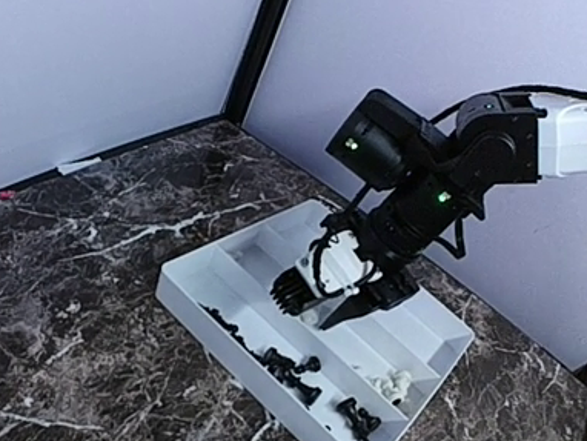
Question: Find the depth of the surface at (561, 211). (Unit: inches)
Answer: 27.4 in

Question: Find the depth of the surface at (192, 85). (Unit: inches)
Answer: 30.7 in

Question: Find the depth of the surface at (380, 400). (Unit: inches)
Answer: 18.3 in

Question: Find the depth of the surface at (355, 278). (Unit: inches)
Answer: 17.8 in

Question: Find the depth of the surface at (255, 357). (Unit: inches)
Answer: 18.5 in

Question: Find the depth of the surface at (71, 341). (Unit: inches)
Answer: 16.3 in

